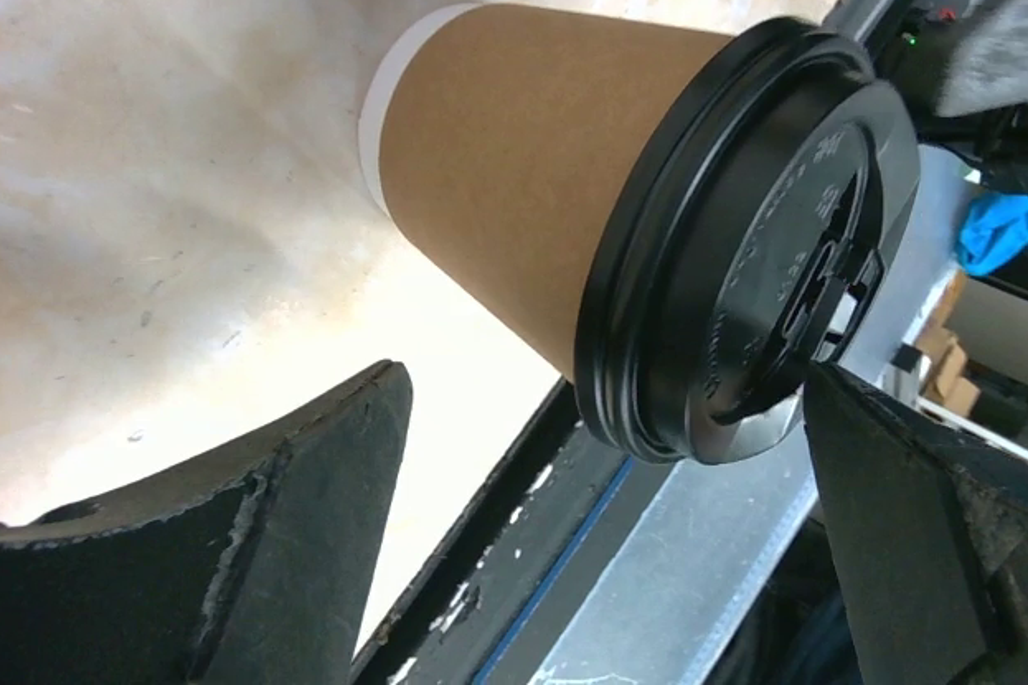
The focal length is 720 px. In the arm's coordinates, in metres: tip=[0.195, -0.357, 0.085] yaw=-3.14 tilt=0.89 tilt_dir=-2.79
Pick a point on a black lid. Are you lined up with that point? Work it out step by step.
Black lid: pixel (749, 218)
Going straight down, the gripper lands at: (604, 381)
Gap right in the image ≈ -0.001 m
Gap up in the image ≈ 0.050 m
Image right, in the arm's axes = (cos(yaw), sin(yaw)) = (cos(-3.14), sin(-3.14)) = (-1.000, -0.002)
Image up, in the arm's axes = (-sin(yaw), cos(yaw)) = (0.002, -1.000)
Move = gap right × image right + gap up × image up = -0.001 × (-1.000, -0.002) + 0.050 × (0.002, -1.000) = (0.001, -0.050) m
Goal = tip + move = (0.195, -0.357) + (0.001, -0.050) = (0.196, -0.407) m
Distance to move = √(0.001² + (-0.050)²) = 0.050 m
Lined up (within 0.02 m)? 0.050 ≥ 0.02, so no
